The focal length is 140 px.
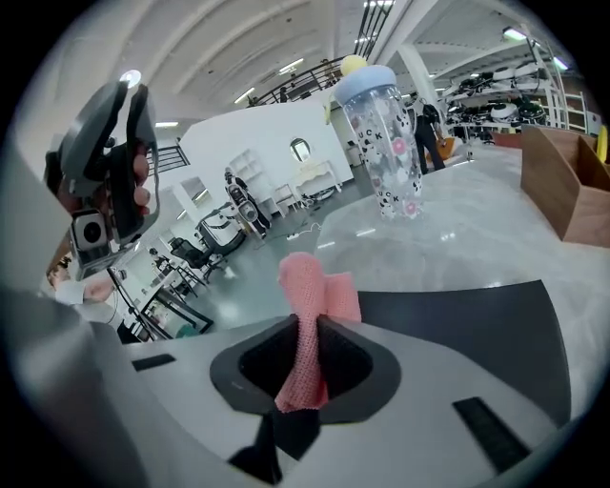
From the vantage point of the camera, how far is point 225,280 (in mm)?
2440

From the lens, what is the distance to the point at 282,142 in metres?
3.001

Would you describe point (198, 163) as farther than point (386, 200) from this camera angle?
Yes

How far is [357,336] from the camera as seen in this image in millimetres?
69

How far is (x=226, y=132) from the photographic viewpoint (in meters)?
2.767

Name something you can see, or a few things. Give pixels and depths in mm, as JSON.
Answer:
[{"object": "pink cloth", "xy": [310, 306], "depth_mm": 106}]

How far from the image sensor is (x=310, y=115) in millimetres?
2715

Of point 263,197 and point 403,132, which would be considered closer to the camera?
point 403,132

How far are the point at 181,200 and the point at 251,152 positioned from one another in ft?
7.800

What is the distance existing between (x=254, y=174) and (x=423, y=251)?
397.0cm

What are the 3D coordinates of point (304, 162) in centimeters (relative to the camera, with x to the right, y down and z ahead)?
(-5.6, -203.8, 324.2)

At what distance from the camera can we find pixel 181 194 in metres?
3.150

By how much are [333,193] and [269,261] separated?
89.29 inches

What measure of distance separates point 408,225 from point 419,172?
80 millimetres

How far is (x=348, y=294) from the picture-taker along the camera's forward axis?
0.388ft

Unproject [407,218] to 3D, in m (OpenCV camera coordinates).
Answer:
(0.149, -0.040, 0.186)

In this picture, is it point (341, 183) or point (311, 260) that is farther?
point (341, 183)

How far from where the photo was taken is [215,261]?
10.645ft
